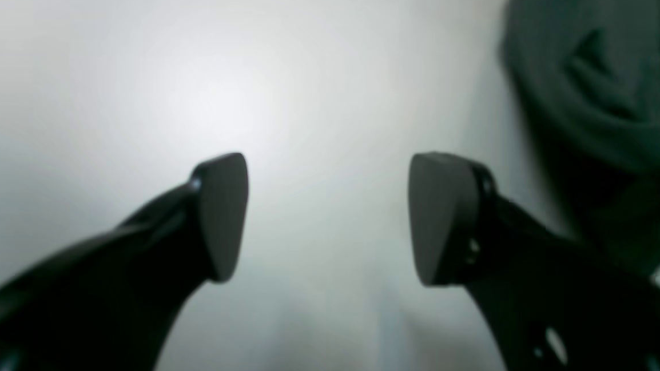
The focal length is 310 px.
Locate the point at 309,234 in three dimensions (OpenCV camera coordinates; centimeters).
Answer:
(-1.4, 3.3, 20.8)

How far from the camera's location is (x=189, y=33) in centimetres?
23.0

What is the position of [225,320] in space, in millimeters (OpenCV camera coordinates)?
(-65, 85, 192)

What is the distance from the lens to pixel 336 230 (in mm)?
210

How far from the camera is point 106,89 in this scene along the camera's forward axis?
21.6cm

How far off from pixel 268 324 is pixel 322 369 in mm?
44

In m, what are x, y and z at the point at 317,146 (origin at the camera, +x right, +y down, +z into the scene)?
(-0.009, -0.028, 0.223)

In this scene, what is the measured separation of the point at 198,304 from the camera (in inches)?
7.59

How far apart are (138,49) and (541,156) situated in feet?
1.014

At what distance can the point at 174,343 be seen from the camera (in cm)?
18.6

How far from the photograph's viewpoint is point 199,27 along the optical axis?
23.2cm

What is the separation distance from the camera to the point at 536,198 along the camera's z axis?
22.8 centimetres

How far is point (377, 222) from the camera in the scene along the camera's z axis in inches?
8.43

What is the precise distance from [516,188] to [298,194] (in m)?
0.161

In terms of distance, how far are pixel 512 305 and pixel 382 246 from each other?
0.141 m

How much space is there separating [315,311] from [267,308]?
1.20 inches

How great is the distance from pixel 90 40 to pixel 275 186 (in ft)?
0.553

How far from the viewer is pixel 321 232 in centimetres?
20.9
